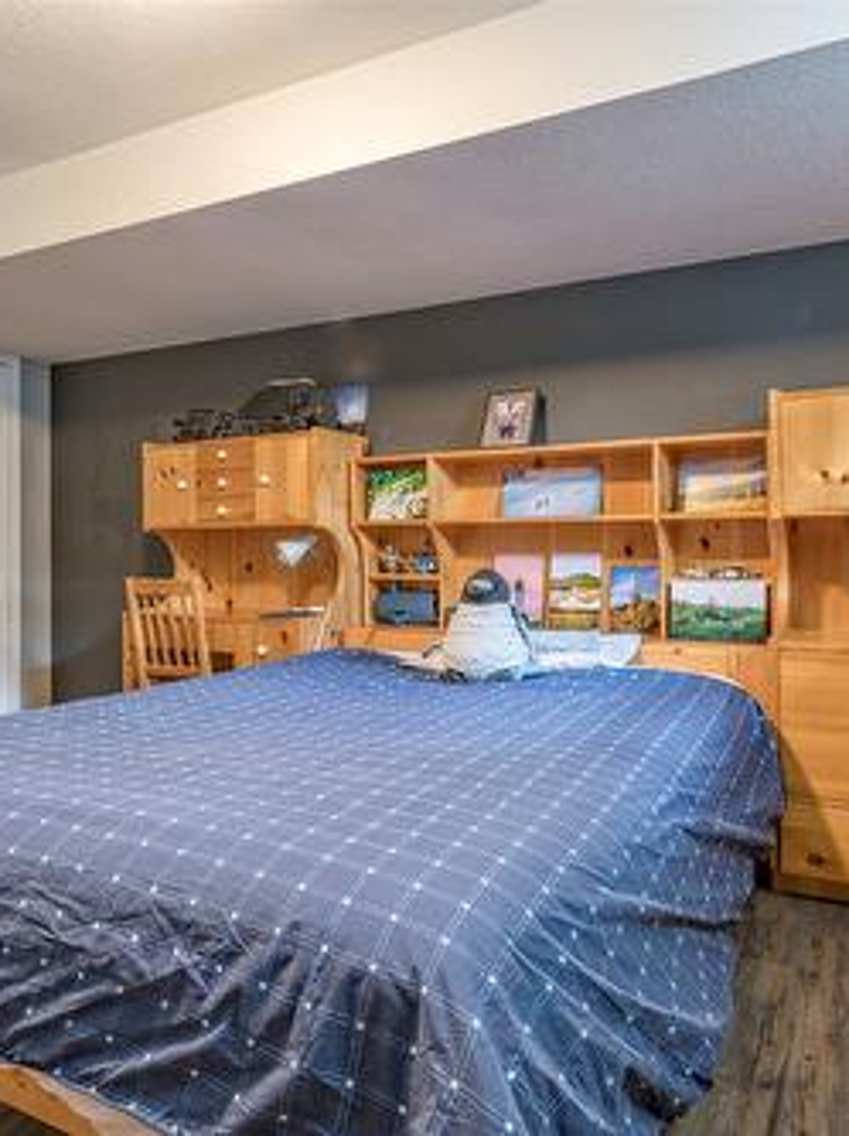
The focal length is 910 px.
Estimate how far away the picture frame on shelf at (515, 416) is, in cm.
360.7
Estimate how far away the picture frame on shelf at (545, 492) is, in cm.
358.4
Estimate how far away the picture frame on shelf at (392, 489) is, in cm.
387.5
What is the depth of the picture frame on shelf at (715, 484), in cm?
326.6
